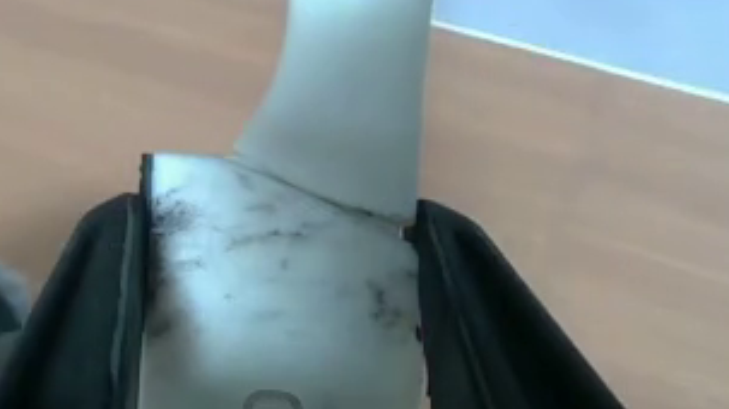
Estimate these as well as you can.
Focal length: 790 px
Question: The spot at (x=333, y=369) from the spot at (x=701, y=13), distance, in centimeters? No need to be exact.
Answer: Approximately 55 cm.

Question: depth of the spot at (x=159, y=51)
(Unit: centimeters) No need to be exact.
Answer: Maybe 69 cm.

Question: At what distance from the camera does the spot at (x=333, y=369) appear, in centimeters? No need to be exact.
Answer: The camera is 13 cm from the spot at (x=333, y=369).

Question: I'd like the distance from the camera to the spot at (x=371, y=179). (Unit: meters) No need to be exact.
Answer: I'd estimate 0.14 m.

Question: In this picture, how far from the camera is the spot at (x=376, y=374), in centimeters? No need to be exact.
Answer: 13 cm from the camera.

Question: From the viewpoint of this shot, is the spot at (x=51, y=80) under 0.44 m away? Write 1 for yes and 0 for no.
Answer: 0

